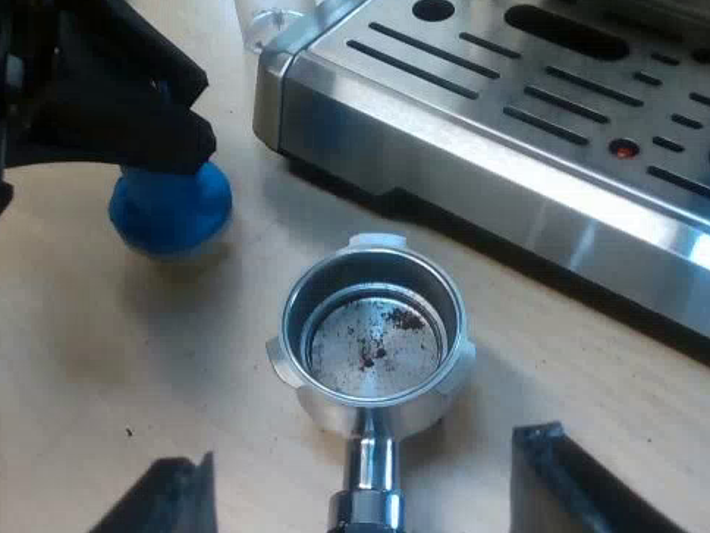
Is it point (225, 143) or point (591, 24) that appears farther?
point (225, 143)

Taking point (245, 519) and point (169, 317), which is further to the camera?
point (169, 317)

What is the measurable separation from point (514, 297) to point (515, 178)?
54mm

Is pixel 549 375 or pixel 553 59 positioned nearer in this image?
pixel 549 375

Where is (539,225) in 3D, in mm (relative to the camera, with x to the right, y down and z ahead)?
(69, -15, 337)

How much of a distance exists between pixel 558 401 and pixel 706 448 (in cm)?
5.3

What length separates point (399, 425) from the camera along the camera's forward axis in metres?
0.282

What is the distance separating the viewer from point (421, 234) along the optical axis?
1.284ft

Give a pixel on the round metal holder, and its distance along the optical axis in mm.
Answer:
(373, 334), 301 mm

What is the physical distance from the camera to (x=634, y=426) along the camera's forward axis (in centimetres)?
32.3

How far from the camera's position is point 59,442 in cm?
33.1

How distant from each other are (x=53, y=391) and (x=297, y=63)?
0.548ft

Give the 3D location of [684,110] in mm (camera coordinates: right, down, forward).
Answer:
(126, -59, 349)

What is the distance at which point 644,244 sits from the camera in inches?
12.33

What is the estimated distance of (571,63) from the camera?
0.371 m

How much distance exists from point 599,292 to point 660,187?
0.048 meters

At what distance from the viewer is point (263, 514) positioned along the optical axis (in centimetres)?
30.8

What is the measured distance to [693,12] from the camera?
388 millimetres
